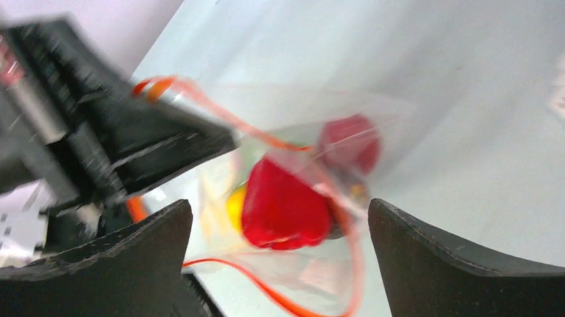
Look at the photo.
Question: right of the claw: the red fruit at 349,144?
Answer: yep

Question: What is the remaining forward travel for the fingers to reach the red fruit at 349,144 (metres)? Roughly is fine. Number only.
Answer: 0.20

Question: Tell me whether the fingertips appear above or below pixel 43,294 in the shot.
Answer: above

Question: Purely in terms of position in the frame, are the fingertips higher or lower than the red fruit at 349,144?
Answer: lower

